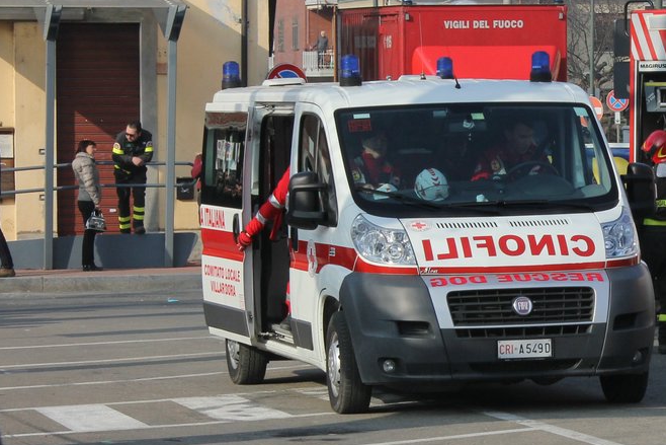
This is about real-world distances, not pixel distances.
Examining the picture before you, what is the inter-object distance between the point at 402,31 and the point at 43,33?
18.2ft

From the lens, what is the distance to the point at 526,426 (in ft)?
39.6

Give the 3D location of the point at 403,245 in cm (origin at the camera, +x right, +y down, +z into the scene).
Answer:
(47, 16, 1207)

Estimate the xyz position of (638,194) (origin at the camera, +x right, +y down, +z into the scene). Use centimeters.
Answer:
(226, -21, 1327)

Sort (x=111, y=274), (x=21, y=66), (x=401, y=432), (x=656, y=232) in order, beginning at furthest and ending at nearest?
(x=21, y=66), (x=111, y=274), (x=656, y=232), (x=401, y=432)

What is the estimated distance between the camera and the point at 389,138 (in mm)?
12792

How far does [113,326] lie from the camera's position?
1944cm

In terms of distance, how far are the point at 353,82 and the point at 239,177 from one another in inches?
49.5

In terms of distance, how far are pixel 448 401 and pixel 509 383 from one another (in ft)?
1.68

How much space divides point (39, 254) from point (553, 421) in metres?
16.3

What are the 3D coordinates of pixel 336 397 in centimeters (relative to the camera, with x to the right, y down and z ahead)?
(3, 124, 1278)

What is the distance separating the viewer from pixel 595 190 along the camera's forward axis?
12738 mm

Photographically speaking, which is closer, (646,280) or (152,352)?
(646,280)

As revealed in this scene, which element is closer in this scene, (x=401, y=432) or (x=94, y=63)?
(x=401, y=432)

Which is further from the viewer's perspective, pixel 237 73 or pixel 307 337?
pixel 237 73

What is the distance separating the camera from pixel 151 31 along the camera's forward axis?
30070mm

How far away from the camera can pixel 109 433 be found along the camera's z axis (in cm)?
1235

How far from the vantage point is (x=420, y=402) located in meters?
13.3

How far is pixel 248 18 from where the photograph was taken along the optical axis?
99.9 feet

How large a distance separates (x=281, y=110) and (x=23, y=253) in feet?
46.5

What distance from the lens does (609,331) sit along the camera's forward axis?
40.0ft

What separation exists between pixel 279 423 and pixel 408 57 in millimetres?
15171

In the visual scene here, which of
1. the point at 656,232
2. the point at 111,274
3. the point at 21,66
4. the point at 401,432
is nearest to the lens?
the point at 401,432
